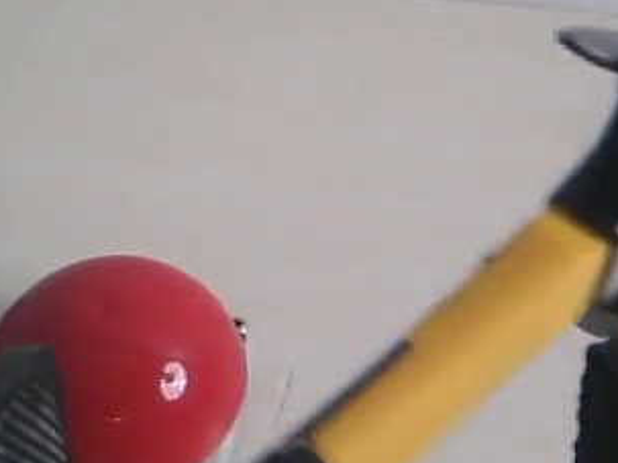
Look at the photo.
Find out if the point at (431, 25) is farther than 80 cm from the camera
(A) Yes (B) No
(B)
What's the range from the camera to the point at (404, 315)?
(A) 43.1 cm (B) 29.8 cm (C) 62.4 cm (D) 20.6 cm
(A)
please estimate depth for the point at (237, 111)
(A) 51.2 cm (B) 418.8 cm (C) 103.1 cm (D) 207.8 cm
(A)
